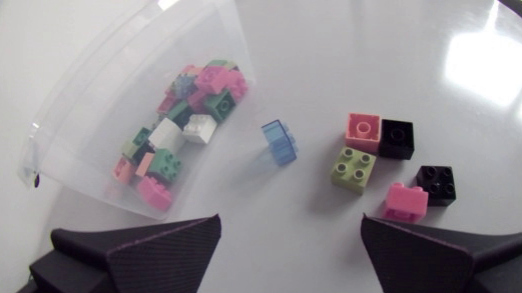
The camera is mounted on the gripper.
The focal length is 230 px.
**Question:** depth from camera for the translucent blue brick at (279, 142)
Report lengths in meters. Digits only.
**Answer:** 0.208

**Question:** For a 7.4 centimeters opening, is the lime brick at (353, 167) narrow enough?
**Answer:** yes

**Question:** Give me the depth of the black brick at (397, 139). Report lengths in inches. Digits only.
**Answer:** 7.5

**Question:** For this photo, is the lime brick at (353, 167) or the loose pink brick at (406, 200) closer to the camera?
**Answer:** loose pink brick

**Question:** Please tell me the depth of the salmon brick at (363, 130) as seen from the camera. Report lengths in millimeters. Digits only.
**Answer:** 211

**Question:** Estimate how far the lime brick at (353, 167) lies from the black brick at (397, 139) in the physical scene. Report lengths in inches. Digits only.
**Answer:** 2.0

